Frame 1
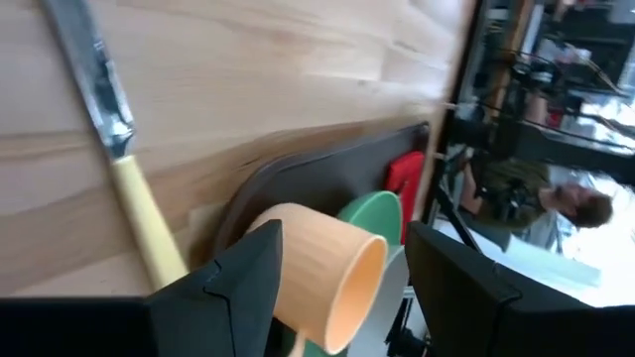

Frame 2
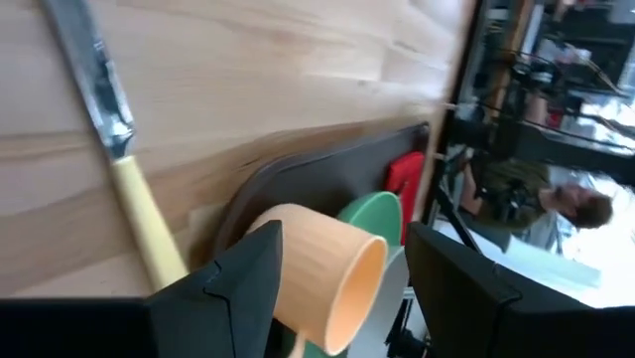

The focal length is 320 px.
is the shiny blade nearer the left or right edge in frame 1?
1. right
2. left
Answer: 2
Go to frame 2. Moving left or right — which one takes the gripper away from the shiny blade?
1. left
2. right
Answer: 2
